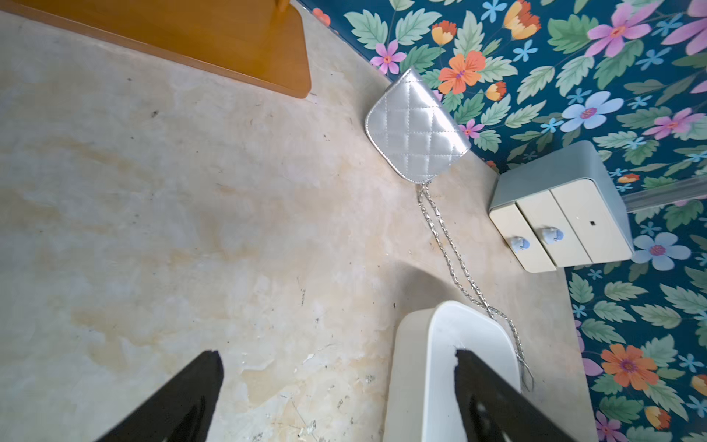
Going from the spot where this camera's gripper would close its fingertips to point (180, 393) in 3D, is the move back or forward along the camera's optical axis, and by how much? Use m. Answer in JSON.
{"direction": "back", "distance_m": 0.023}

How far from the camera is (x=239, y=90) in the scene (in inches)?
10.98

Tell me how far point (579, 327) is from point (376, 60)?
0.80 metres

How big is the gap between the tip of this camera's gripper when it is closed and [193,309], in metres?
0.16

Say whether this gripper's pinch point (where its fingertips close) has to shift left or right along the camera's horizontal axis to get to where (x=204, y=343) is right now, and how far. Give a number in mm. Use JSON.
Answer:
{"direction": "left", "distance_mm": 113}

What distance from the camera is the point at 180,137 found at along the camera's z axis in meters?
0.23

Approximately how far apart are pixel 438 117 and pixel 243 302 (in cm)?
31.2

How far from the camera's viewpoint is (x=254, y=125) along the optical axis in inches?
10.96

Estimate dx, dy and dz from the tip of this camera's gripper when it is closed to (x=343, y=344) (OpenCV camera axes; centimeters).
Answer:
(0.0, 7.3, 17.0)

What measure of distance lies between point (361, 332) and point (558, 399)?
0.49 metres

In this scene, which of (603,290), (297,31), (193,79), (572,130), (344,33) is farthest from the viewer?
(603,290)

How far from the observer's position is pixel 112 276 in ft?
0.59

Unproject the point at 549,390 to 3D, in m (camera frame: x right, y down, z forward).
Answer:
(0.395, 0.303, 0.470)

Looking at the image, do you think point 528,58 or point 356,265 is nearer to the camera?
point 356,265

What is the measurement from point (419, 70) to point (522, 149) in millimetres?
314

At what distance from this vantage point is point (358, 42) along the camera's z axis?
1.406 ft

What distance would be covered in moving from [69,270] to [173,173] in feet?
0.32

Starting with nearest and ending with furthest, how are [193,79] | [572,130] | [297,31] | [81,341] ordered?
[81,341]
[193,79]
[297,31]
[572,130]

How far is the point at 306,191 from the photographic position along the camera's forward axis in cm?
29.1

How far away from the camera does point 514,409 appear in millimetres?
65

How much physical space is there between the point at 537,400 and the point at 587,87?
53.3 centimetres

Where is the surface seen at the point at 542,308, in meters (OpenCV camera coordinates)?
(0.442, 0.181, 0.545)

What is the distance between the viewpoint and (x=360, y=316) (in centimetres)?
28.6

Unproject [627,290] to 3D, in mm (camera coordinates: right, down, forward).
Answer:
(688, 154, 594)

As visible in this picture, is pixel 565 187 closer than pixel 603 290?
Yes

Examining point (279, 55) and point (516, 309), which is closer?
point (279, 55)

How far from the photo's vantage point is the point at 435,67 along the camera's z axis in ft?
1.48
